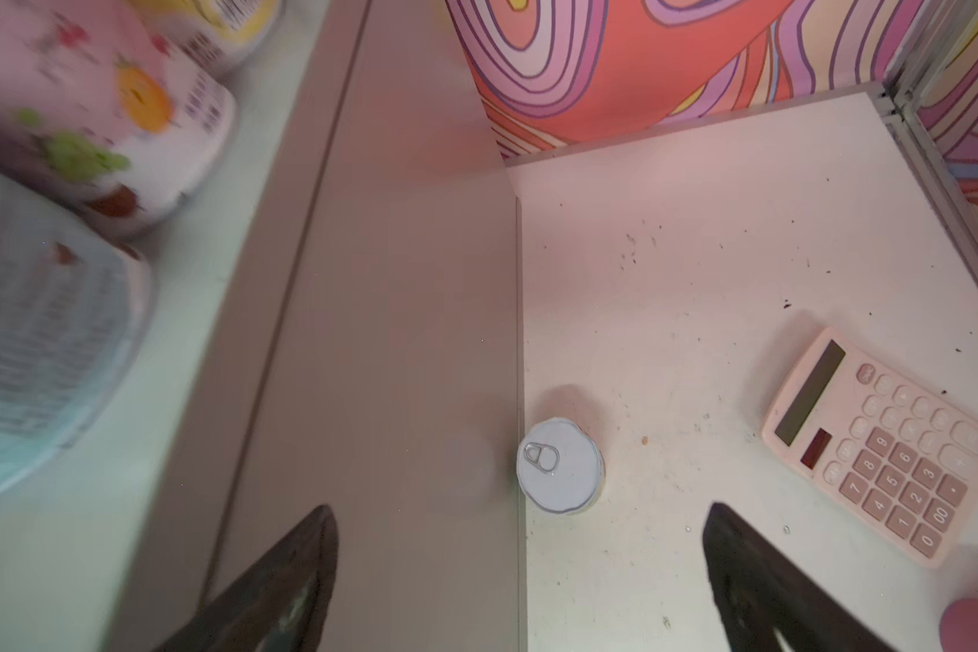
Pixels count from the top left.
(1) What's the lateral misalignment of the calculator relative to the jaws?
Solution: 0.299 m to the right or so.
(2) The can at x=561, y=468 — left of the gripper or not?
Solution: no
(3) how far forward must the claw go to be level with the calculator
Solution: 0.178 m from the fingertips.
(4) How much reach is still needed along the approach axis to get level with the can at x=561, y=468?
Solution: Still 0.181 m.
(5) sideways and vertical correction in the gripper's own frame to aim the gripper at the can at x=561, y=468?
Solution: Shift 0.045 m to the right and 0.184 m down.
